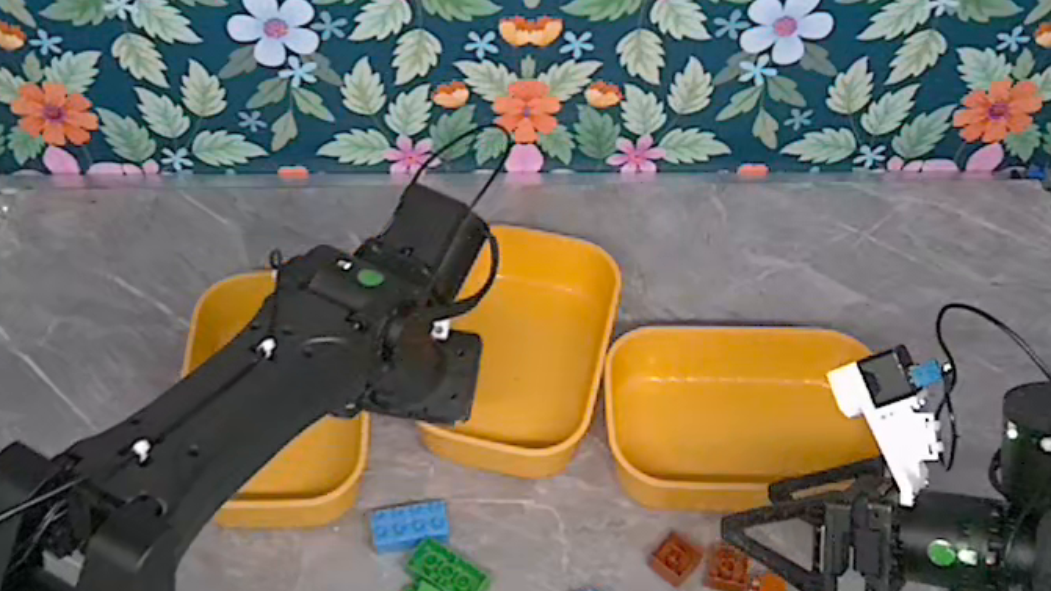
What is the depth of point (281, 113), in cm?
119.3
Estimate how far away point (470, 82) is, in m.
1.168
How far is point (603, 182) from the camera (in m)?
1.252
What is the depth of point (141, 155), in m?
1.233
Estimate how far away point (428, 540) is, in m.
0.941
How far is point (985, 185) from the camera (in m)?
1.233
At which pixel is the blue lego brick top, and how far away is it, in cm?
(401, 527), 95.6 cm
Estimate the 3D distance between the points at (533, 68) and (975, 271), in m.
0.488
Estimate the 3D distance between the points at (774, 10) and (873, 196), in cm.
24.6
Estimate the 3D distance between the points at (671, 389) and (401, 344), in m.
0.468
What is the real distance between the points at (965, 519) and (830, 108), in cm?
62.1
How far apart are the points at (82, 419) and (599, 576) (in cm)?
48.2
